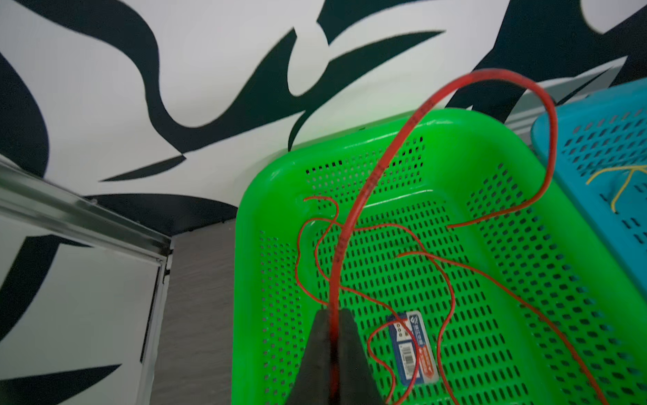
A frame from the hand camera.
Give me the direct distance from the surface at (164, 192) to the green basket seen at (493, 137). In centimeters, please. That's roughly 36.7cm.
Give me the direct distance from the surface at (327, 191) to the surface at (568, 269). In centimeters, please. That's roughly 21.1cm.
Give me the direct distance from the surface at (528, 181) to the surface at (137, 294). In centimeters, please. That's roughly 48.4cm.
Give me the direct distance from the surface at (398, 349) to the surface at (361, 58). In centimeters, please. That's roughly 25.5cm.
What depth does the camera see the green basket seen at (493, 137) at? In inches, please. I'd estimate 8.0in.
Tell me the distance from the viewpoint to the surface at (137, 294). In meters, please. Estimated at 0.346m.
